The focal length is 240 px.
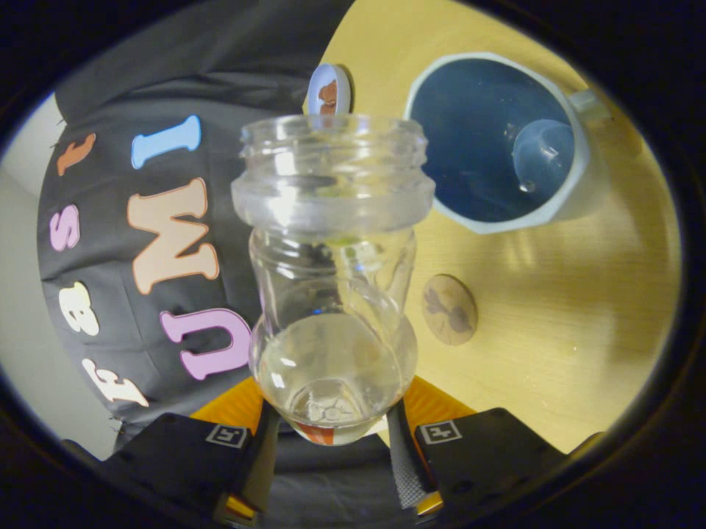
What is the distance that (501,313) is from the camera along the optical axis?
7.34 inches

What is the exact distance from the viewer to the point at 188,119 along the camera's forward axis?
53.9 cm

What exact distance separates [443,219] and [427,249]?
5.3 cm

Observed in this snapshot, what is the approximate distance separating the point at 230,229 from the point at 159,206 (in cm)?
27.8

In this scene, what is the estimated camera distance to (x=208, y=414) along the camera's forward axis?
0.069m

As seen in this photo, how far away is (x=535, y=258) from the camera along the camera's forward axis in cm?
14.2

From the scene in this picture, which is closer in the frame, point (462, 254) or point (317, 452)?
point (462, 254)

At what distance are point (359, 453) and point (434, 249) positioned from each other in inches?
32.04

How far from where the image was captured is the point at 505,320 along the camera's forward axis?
182 mm

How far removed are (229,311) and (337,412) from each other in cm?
68.9

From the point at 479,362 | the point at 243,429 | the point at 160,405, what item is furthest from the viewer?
the point at 160,405

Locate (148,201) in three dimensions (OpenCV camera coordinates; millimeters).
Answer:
(-654, -247, 544)

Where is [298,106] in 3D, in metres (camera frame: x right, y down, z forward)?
(-0.172, -0.632, 0.644)

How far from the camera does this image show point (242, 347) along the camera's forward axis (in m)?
0.669

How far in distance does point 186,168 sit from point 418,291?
77.4 centimetres

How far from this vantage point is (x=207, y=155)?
590 millimetres

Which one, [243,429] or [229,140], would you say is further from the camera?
[229,140]

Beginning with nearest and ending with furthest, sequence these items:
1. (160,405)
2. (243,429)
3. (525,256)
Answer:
(243,429) < (525,256) < (160,405)

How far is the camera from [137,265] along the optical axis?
54.6 centimetres

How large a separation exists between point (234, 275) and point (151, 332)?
39.9 centimetres

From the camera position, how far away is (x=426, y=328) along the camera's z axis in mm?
303

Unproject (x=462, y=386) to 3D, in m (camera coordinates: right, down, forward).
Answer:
(0.142, 0.174, 0.246)

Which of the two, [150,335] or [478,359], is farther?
[150,335]
